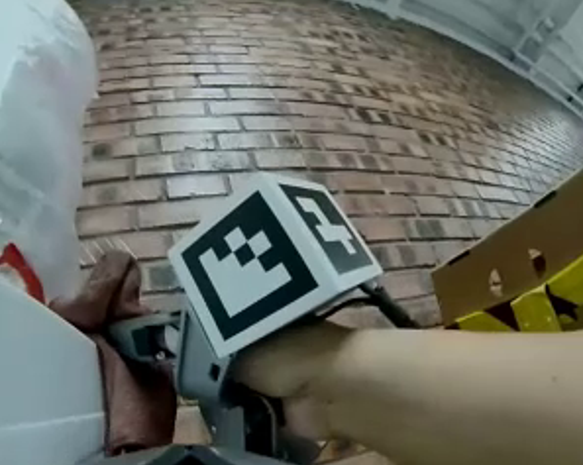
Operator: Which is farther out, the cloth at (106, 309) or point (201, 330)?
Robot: the cloth at (106, 309)
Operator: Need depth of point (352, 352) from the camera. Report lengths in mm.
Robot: 143 mm
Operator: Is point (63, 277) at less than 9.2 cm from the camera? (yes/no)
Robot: no
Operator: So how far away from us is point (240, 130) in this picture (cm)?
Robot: 67.8 cm
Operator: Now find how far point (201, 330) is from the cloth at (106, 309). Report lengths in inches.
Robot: 4.0 in
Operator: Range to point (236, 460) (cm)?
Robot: 8.0 cm
